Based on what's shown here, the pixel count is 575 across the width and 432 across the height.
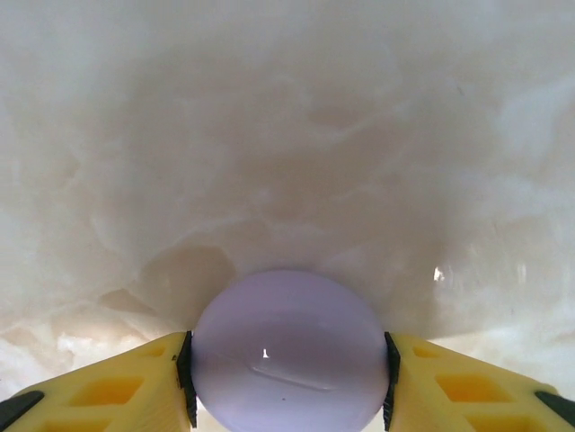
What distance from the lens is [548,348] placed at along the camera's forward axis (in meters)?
0.097

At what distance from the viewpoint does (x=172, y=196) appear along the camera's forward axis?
8.6 centimetres

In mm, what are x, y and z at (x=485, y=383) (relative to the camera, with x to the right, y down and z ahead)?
(38, 32, 68)

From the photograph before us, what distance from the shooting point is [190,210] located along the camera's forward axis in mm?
87

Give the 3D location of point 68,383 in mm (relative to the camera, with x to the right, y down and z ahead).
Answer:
(-42, 31, 67)

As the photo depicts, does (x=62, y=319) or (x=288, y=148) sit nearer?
(x=288, y=148)

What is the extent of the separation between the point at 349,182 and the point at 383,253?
21 mm

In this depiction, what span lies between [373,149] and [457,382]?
0.168ft

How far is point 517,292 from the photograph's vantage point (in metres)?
0.091

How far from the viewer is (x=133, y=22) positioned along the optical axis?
7.2 cm

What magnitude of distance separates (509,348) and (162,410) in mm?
91

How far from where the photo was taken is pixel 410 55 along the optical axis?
0.234 feet

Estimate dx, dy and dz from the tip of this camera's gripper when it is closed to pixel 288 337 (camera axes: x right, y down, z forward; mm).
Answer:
(0, -10, -17)

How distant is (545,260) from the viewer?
0.087 meters

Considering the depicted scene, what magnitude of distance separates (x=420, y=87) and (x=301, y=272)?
0.050m

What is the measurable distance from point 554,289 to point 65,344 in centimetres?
13.8

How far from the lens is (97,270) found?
0.311 ft

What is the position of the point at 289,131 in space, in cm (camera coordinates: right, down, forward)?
(0.0, -1.9, 7.8)

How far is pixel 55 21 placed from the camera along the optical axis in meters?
0.072

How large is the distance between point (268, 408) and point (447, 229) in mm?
59

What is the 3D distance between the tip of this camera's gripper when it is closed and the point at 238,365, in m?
0.019

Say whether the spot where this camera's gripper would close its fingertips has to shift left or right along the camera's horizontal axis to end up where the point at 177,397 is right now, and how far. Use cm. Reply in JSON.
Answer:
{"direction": "left", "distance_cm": 2.4}
